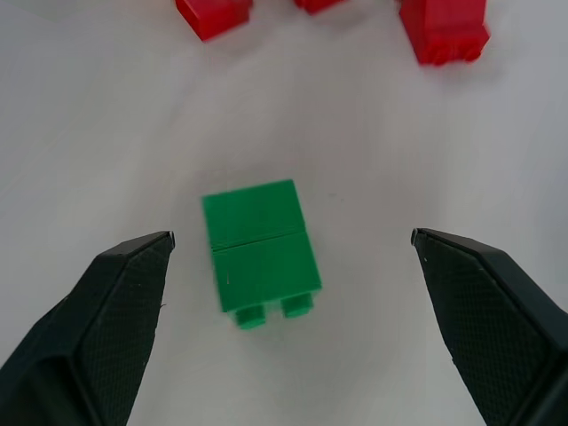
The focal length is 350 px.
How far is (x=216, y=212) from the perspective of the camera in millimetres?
117

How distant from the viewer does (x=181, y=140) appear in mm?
158

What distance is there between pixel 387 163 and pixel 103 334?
0.130 metres

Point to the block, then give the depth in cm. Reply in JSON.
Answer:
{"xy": [260, 253], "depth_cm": 11.0}

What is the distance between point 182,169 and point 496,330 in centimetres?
12.6

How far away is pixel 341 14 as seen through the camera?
189 millimetres

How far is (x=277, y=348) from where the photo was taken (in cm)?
12.1

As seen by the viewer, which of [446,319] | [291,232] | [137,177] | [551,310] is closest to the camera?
[551,310]

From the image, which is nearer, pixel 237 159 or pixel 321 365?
pixel 321 365

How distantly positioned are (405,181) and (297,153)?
1.89 inches

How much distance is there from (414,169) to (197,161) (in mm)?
96

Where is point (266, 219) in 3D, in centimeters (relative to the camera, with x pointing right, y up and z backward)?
(-0.4, -0.3, -11.5)

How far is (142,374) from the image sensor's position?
0.079 metres

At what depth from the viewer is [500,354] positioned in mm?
65

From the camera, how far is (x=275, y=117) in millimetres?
164

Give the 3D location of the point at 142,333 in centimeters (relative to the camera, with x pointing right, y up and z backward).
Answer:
(-3.0, -2.7, -7.8)

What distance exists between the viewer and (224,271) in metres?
0.109

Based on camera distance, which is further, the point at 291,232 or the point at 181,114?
the point at 181,114
